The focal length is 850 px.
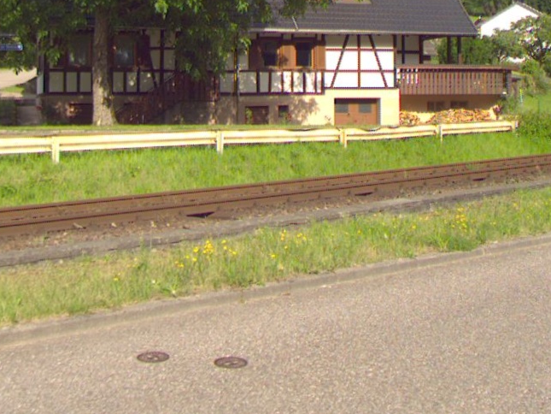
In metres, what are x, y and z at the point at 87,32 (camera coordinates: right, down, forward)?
(-7.40, -6.57, 32.37)

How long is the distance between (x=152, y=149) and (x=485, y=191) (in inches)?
290

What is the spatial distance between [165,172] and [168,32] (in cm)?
1371

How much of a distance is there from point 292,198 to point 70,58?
23.2m

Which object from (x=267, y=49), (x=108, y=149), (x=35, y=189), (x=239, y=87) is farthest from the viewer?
(x=267, y=49)

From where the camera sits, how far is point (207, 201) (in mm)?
10624

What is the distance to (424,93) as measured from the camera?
3836 cm

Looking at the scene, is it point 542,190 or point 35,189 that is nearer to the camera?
point 542,190

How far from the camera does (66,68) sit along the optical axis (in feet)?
106

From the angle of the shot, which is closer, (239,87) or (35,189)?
(35,189)

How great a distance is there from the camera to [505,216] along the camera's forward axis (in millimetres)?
9281

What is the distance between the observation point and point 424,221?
9230 mm

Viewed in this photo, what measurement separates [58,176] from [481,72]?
2692 cm

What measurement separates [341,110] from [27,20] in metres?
14.1

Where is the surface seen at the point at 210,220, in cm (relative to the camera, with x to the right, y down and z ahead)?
(-74, 14, 962)

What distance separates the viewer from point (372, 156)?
2039cm

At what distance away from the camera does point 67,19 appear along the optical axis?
88.1ft

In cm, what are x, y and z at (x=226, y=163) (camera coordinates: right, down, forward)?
(-101, -85, 1733)

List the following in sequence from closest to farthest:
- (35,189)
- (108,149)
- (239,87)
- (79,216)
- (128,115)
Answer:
1. (79,216)
2. (35,189)
3. (108,149)
4. (128,115)
5. (239,87)

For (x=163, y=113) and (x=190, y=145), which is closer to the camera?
(x=190, y=145)

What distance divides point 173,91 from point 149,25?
2.72 m

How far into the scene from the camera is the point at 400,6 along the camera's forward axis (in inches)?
1443

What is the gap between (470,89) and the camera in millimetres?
37563
